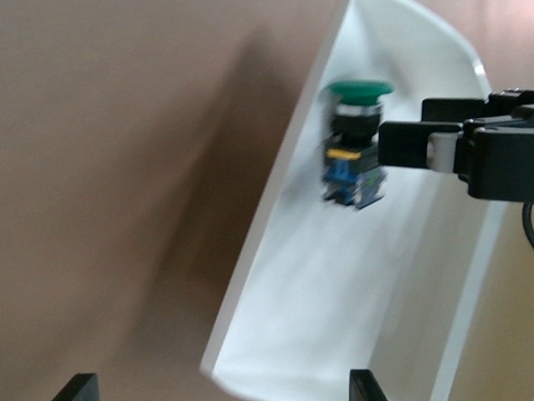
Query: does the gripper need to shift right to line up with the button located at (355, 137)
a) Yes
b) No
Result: a)
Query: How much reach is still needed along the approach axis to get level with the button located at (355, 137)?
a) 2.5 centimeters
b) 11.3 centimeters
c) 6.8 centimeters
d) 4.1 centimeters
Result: b)
